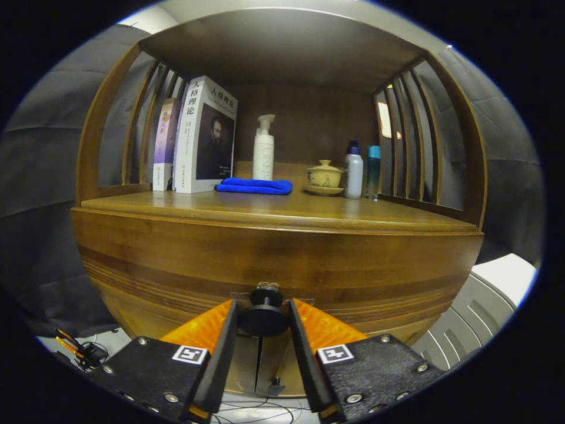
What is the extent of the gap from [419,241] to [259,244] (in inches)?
5.71

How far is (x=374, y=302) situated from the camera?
0.490 feet

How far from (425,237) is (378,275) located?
0.063 metres

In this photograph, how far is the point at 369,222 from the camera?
0.149 m

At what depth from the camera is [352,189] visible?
37.8 cm

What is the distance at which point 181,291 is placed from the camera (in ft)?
0.470

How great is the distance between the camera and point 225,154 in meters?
0.394

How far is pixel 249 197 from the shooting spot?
0.903 ft

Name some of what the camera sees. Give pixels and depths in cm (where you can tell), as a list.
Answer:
- dark round knob (263, 318): 10.9 cm
- saucer (325, 191): 37.7 cm
- folded blue cloth (254, 186): 35.2 cm
- white pump bottle (263, 150): 38.2 cm
- countertop (381, 217)

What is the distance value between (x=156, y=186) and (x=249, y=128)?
0.305m

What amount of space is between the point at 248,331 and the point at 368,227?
0.426ft

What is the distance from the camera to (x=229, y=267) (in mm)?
141

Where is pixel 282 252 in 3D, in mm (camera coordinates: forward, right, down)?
(141, 0, 35)

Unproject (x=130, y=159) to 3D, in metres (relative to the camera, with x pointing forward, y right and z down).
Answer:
(0.254, -0.267, -0.114)

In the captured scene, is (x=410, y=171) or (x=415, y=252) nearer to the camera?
(x=415, y=252)

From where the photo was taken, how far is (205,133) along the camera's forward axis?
0.304 meters

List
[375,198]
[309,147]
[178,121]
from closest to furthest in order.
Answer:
[178,121], [375,198], [309,147]

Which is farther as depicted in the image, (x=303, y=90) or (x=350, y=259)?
(x=303, y=90)
